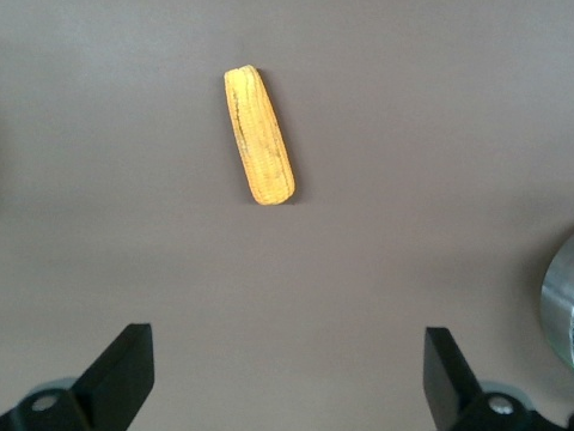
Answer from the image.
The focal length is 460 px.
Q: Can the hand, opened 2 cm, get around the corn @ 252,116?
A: no
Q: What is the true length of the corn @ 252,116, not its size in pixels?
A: Around 15.3 cm, longest side.
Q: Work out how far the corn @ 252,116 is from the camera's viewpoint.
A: It's roughly 49.8 cm from the lens.
